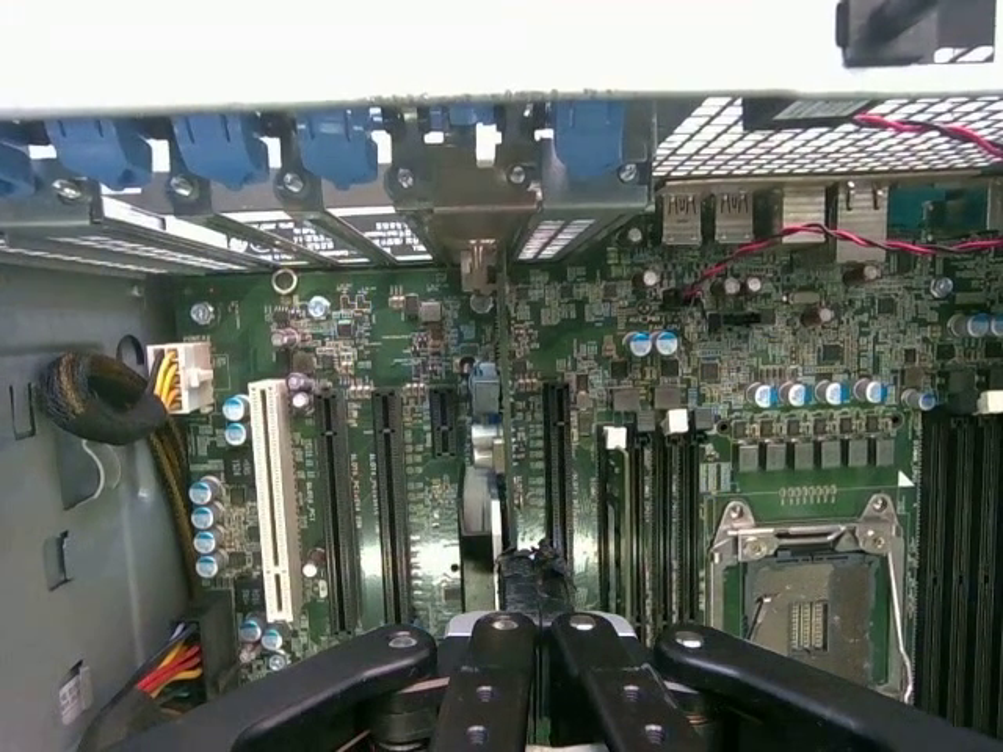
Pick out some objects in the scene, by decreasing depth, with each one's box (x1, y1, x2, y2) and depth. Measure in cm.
green motherboard: [177, 215, 1003, 699], 23.0 cm
black cable bundle: [77, 625, 196, 752], 17.8 cm
black cable bundle: [41, 352, 197, 595], 16.8 cm
red and black wire: [854, 114, 1003, 160], 11.6 cm

